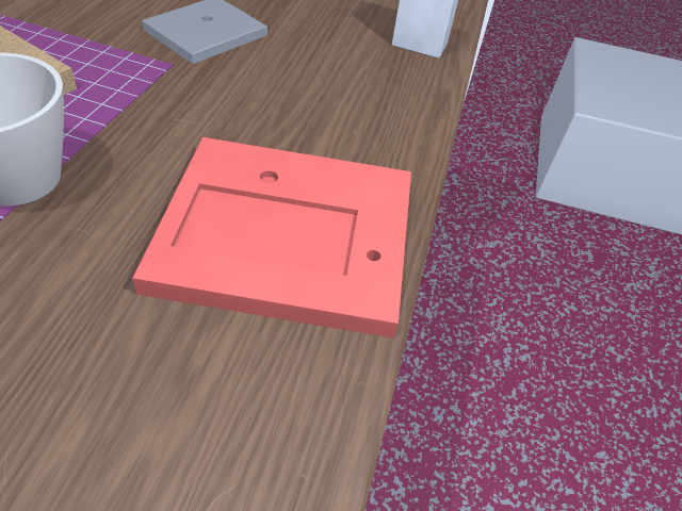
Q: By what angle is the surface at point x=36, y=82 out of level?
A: 78 degrees
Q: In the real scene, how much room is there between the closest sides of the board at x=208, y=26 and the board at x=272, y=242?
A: 10.7 cm
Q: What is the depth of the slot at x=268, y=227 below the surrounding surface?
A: 0.4 cm
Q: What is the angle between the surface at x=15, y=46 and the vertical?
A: 90 degrees
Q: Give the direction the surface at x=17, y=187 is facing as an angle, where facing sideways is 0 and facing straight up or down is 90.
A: 16 degrees
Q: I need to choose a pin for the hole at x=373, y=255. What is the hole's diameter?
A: 0.8 cm
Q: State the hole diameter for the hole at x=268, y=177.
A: 1.1 cm
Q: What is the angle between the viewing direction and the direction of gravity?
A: 42 degrees
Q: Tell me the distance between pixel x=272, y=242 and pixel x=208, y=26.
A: 24.0 cm
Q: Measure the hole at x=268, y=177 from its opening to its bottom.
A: 0.4 cm
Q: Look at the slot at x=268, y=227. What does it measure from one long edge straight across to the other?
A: 5.0 cm
